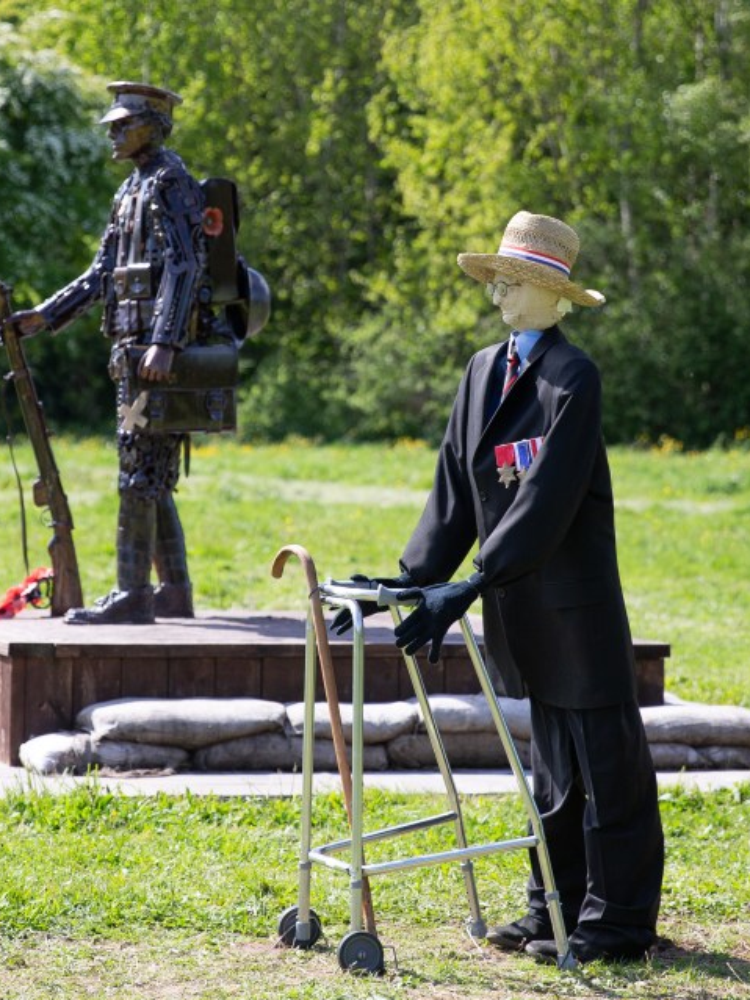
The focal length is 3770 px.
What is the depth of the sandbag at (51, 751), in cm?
1523.4
